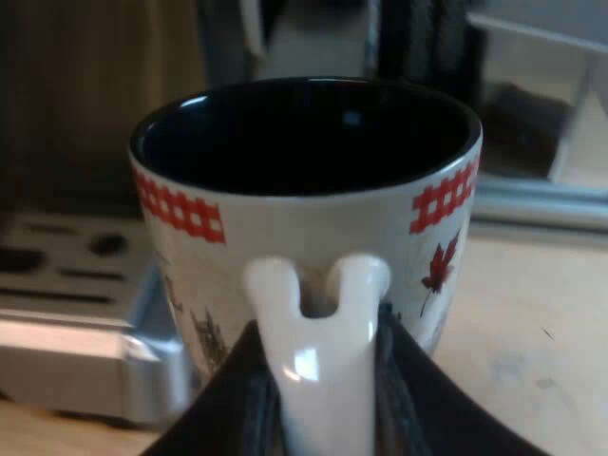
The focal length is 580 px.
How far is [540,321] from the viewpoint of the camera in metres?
0.359

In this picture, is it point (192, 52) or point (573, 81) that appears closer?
point (192, 52)

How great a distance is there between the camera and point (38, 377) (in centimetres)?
27.5

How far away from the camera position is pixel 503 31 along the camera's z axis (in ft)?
1.231

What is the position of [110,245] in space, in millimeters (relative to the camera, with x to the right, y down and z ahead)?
(-111, 4, 321)

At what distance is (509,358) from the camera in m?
0.337

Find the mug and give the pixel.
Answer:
(304, 218)

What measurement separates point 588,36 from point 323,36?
212 mm

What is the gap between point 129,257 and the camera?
0.313 metres

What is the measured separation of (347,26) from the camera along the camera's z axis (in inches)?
20.14

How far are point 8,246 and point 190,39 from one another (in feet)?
0.492

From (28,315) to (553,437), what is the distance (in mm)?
266

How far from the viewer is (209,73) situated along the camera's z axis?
1.089 ft

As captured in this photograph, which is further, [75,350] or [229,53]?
[229,53]

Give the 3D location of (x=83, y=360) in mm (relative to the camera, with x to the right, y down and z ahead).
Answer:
(-105, 56, 267)

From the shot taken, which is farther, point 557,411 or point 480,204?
point 480,204

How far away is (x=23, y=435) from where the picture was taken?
0.975ft

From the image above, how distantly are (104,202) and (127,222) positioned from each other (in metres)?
0.026
